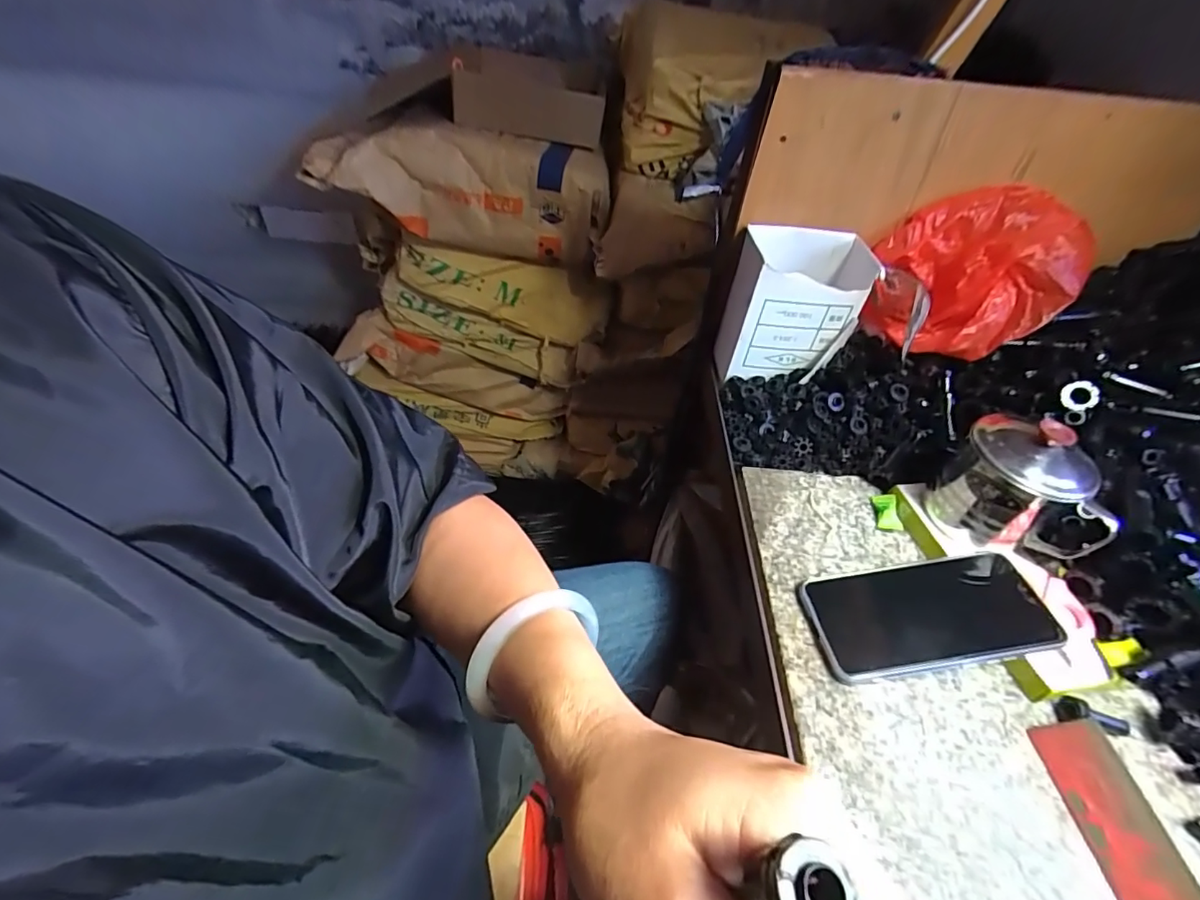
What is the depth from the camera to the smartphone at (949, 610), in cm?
35.9
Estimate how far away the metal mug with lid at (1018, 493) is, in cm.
38.7
